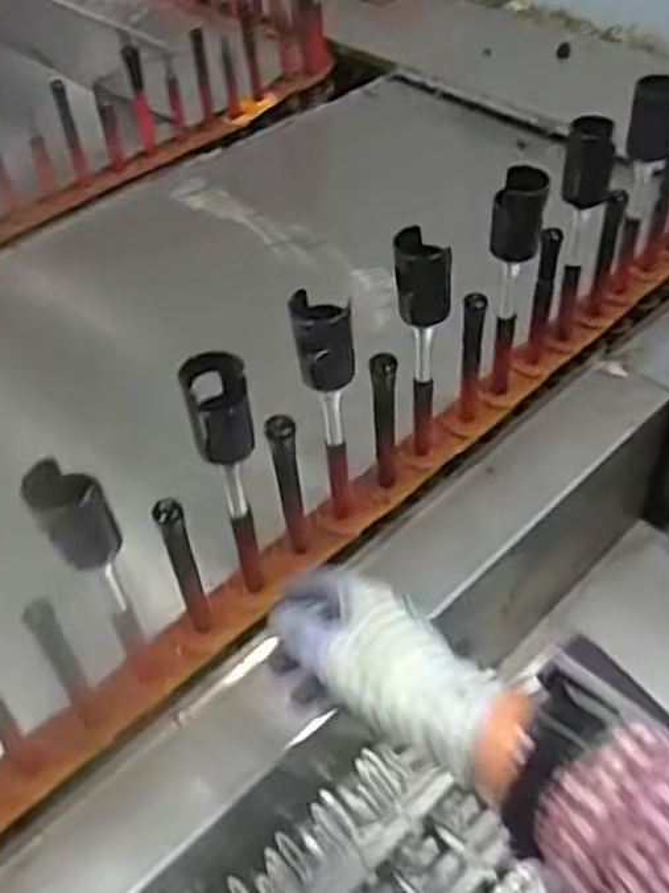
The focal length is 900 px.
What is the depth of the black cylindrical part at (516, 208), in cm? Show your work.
Opposite edges: (528, 164), (509, 264)
Actual size ≈ 8.1 cm
Size in the image = √((528 − 509)² + (264 − 164)²) = 102 px
Depth = focal length × actual size / size in the image = 900 × 8.1 / 102 = 71.5 cm
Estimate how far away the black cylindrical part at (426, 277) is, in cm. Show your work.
Opposite edges: (417, 225), (417, 329)
Actual size ≈ 7.8 cm
Size in the image = 329 − 225 = 104 px
Depth = focal length × actual size / size in the image = 900 × 7.8 / 104 = 67.5 cm
